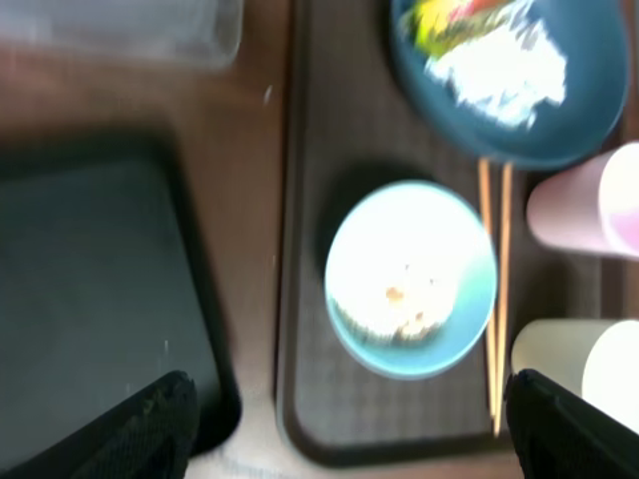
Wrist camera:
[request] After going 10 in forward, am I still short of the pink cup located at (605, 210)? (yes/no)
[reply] No
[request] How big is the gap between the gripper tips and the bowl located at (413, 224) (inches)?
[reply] 9 in
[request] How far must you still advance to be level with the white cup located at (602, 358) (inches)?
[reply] 6 in
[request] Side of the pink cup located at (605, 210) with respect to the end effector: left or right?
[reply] Right
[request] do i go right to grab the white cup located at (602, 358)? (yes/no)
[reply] Yes
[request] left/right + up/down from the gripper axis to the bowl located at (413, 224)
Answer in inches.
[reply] Right 2 in, down 2 in
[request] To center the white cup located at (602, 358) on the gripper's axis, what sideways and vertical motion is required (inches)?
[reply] Right 6 in, down 5 in
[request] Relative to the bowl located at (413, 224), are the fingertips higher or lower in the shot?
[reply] Lower
